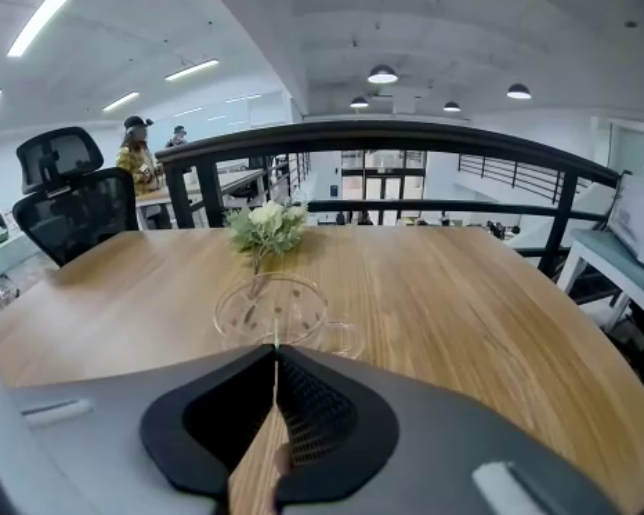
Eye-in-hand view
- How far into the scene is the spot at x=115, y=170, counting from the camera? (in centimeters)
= 49.6
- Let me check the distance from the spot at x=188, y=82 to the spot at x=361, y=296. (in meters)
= 6.024
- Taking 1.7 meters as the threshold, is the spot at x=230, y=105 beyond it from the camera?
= yes
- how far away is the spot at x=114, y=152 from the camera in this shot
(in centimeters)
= 373.0
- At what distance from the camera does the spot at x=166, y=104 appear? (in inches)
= 139.7
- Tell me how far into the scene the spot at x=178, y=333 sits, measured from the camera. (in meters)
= 0.228
